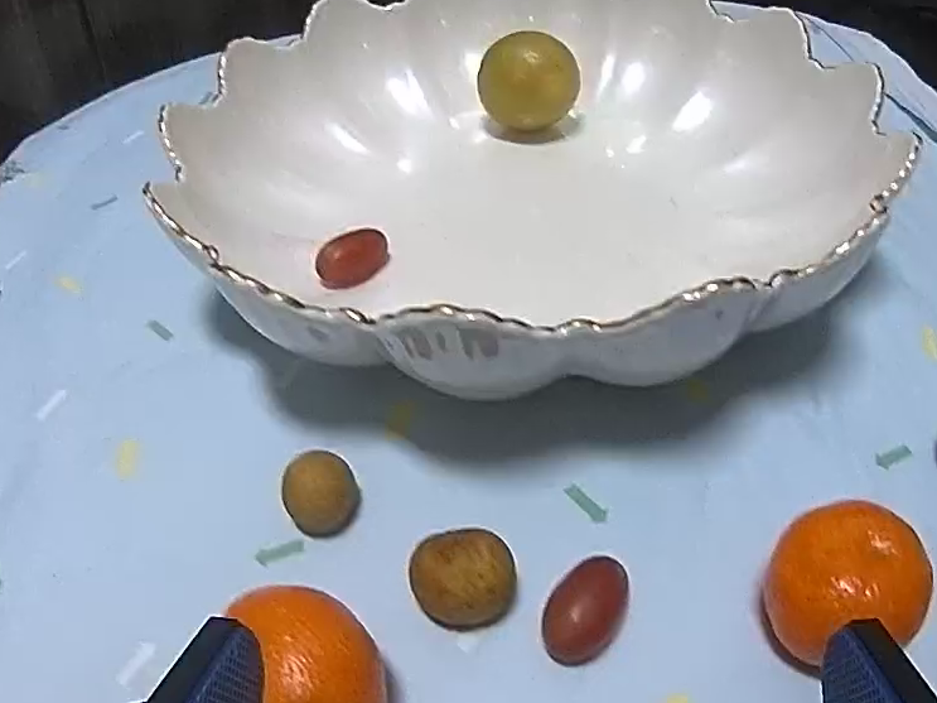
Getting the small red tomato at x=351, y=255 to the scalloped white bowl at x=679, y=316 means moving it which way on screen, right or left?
right
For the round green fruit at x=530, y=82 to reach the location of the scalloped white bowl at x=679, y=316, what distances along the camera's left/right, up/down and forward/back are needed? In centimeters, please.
right by 3.7, down by 12.9 and back by 14.7
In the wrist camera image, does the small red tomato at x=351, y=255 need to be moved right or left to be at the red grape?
right
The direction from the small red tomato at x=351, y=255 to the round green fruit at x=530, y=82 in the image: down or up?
up
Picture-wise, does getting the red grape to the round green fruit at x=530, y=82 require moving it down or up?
up
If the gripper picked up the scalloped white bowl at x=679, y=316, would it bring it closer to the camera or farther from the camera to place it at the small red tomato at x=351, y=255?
farther
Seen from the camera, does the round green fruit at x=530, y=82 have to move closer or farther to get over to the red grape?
closer
